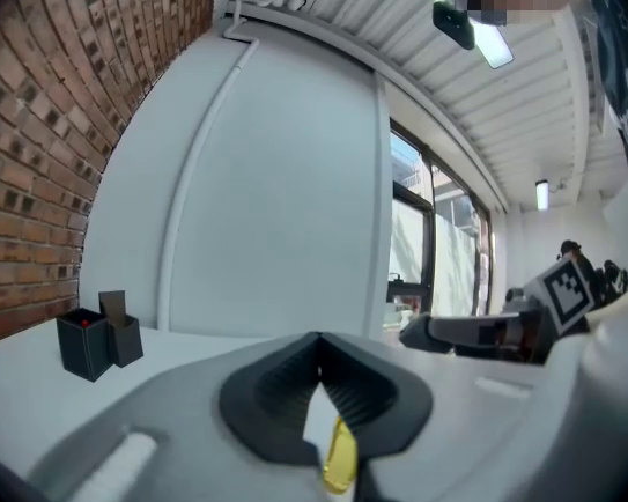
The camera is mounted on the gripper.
Operator: If I'm looking through this camera, how far away is the spot at pixel (275,329)? No need to be exact.
Robot: roughly 63 cm
Operator: Estimate how far from the lens the spot at pixel (462,221) is. No need to be exact.
Robot: roughly 195 cm
Operator: Need to know how much deeper the spot at pixel (423,259) is than the spot at pixel (200,318). No need to be exact.
Robot: roughly 96 cm
Operator: Estimate depth: the spot at pixel (261,290). No need to be exact.
Robot: roughly 62 cm
Operator: In this photo, does the spot at pixel (362,220) lie less than 100 cm from the point the shot was taken from? True or false?
Robot: true
Operator: How far back from the lens is the spot at pixel (412,118)? No need to be exact.
Robot: roughly 130 cm
